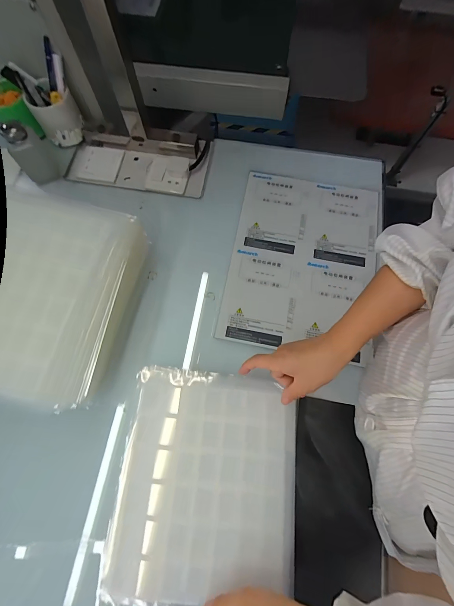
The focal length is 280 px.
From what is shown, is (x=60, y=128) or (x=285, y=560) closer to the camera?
(x=285, y=560)

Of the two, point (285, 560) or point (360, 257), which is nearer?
point (285, 560)

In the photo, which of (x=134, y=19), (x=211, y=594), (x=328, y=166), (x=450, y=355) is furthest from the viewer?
(x=134, y=19)

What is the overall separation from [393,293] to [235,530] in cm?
36.0

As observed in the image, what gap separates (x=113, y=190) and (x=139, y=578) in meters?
0.647

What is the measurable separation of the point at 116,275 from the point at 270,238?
29.4 centimetres

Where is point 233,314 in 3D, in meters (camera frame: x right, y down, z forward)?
(0.011, 0.021, 0.505)

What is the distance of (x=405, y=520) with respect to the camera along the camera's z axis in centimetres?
31.5

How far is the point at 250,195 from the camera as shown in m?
0.583

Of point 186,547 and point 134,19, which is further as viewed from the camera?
point 134,19

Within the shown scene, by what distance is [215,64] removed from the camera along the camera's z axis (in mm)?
1444

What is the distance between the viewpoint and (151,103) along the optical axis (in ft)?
2.467

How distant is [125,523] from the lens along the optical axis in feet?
1.230

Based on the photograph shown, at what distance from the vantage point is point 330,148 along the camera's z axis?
102.3 centimetres

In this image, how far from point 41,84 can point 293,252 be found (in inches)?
24.71

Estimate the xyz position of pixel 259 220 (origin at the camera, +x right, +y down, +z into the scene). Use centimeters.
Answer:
(6.4, -16.5, 56.5)

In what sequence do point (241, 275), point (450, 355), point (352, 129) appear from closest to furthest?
point (450, 355), point (241, 275), point (352, 129)

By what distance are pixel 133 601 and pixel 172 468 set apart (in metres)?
0.155

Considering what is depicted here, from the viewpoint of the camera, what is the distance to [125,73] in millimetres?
500

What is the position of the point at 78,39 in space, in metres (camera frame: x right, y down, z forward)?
(-0.264, -0.467, 0.502)

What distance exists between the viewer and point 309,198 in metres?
0.583

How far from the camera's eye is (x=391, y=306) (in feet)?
1.131

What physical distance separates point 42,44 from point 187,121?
1.178ft
